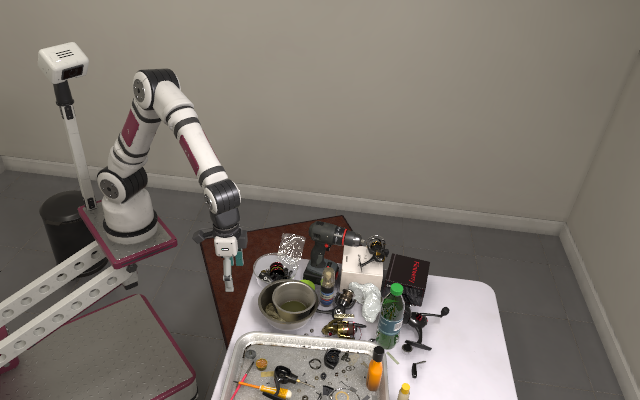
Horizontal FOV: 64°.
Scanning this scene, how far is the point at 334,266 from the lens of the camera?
1584 millimetres

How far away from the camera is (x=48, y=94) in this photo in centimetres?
296.1

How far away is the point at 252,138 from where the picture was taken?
2.962 meters

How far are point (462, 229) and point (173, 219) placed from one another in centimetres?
170.3

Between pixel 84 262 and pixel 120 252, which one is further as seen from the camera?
pixel 84 262

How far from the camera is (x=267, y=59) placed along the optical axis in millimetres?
2679

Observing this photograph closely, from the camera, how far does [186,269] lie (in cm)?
266.2

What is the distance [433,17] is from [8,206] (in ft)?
8.471

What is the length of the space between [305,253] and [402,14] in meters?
1.317

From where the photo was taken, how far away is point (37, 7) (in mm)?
2671

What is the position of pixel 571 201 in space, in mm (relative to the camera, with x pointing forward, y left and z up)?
(2941, -1436, -9)

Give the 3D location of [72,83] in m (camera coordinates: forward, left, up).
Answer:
(2.901, 1.394, 0.656)

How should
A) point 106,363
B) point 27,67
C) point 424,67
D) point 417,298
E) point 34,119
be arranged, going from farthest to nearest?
point 34,119 > point 27,67 > point 424,67 > point 106,363 > point 417,298

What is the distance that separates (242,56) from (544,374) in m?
2.099

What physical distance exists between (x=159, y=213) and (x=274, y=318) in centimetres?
180.3

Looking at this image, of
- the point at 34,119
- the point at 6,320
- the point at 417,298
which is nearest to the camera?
the point at 417,298

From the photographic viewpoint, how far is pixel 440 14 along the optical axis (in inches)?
96.28

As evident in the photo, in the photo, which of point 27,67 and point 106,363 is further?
point 27,67

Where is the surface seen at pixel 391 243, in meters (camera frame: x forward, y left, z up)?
(2.928, -0.406, -0.247)

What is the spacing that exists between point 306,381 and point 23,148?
2742 mm

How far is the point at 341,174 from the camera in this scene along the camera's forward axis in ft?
9.932

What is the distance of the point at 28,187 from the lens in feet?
10.375

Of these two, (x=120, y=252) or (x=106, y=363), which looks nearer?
(x=120, y=252)
